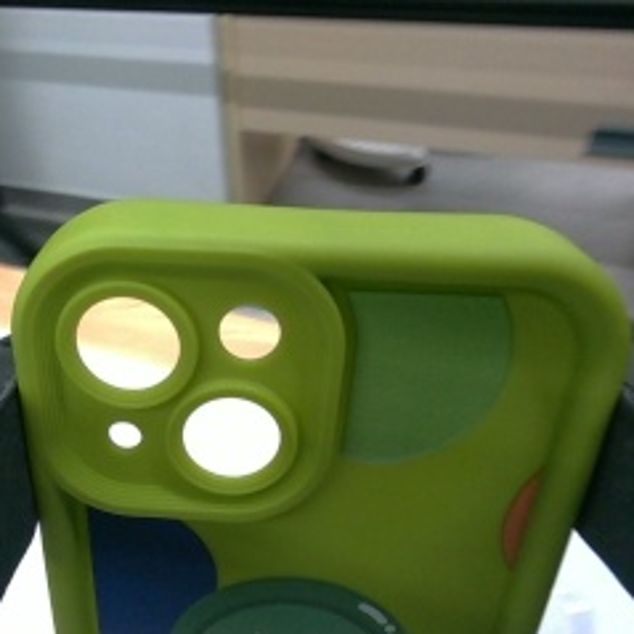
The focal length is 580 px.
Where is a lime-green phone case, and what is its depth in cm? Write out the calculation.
Location: (431, 391)
Endpoints: (25, 419), (606, 419)
Apparent size = 606 - 25 = 581 px
Physical size ~ 7.4 cm
Distance from the camera = focal length * physical size / apparent size = 580 * 7.4 / 581 = 7.4 cm
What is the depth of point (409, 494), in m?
0.08
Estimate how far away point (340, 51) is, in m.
1.24
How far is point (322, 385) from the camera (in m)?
0.07
